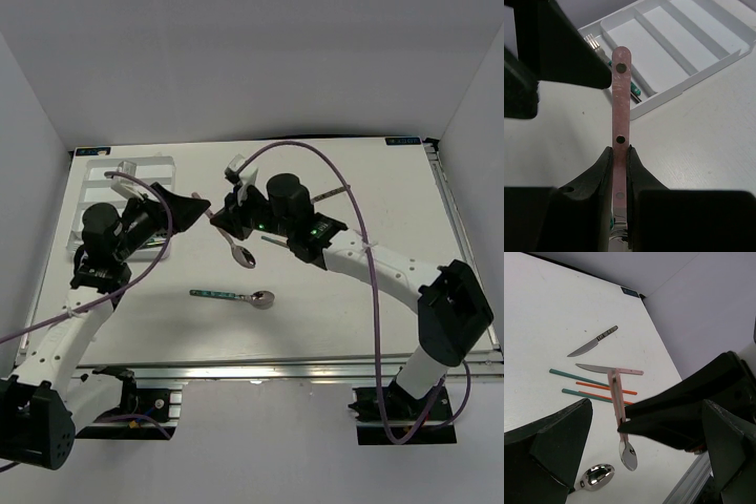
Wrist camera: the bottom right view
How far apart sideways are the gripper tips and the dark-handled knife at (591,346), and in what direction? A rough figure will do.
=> 16 cm to the left.
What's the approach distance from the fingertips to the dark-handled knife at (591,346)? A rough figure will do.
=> Approximately 33 cm.
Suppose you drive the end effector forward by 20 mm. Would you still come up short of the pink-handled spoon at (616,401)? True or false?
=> False.
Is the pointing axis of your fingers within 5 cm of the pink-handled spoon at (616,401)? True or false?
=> True.
